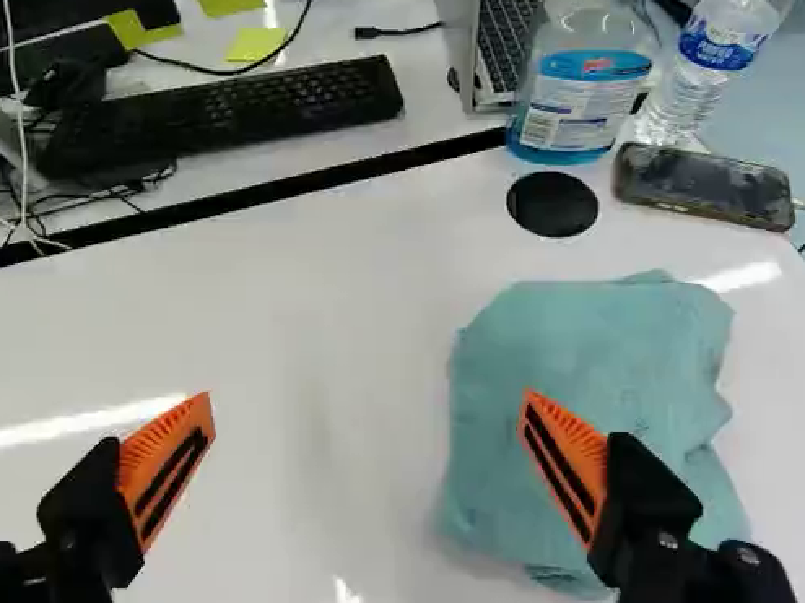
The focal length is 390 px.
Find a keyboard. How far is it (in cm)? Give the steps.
Location: (233, 108)
Opposite edges: (45, 147), (396, 82)
Apparent size = √((396 - 45)² + (147 - 82)²) = 357 px
Physical size ≈ 43.4 cm
Depth = focal length · physical size / apparent size = 390 · 43.4 / 357 = 47.4 cm
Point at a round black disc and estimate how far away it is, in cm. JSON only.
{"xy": [552, 203], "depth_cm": 40.3}
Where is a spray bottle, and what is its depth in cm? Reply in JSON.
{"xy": [583, 73], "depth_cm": 33.7}
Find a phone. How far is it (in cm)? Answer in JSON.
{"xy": [703, 187], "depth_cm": 38.2}
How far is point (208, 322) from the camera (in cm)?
38.0
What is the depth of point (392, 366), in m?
0.340
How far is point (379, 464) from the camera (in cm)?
30.4
